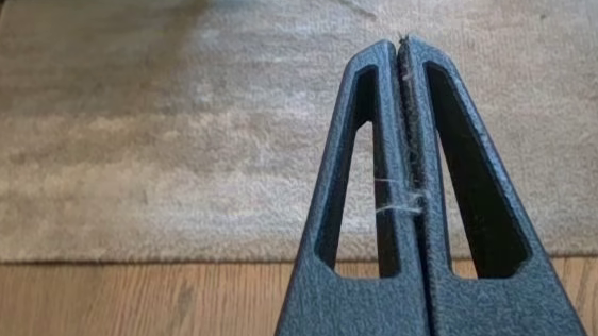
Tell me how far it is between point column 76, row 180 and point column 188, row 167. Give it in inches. It's about 5.6 inches.
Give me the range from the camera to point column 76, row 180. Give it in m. About 0.875 meters.
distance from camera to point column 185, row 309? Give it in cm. I'd estimate 78.9 centimeters.
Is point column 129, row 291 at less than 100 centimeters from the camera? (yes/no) Yes
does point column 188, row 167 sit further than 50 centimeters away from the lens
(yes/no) Yes
